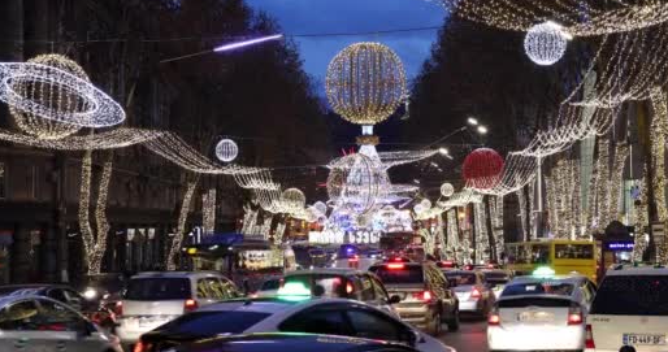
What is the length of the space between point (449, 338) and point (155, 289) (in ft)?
26.1

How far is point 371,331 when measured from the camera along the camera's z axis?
39.5ft

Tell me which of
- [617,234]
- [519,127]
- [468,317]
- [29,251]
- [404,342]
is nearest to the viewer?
[404,342]

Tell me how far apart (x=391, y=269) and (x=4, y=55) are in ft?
74.9

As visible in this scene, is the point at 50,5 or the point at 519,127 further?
the point at 519,127

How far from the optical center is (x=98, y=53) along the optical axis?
40.9 m

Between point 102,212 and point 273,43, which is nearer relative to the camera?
point 102,212

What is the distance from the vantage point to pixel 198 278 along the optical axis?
69.2 feet

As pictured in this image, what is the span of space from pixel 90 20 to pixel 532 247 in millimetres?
18100

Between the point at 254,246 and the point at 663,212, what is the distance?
13.7m

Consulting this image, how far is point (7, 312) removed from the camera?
574 inches

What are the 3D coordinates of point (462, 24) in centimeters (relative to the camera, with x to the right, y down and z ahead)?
(573, -681, 5242)

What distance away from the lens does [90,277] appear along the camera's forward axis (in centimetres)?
3257

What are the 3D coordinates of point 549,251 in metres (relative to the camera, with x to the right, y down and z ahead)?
(7.83, 2.74, 42.63)

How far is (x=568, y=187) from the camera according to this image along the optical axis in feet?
178

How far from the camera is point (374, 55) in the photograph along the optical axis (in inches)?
1634

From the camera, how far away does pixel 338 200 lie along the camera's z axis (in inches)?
2811

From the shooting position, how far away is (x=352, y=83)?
136 ft

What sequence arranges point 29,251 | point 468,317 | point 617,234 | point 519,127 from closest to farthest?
point 468,317, point 617,234, point 29,251, point 519,127

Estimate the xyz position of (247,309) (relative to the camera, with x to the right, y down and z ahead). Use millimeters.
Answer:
(-859, 1331, 11686)

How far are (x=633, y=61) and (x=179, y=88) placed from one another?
4205cm

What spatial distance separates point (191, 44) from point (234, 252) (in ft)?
33.8

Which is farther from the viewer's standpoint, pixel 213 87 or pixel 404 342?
pixel 213 87
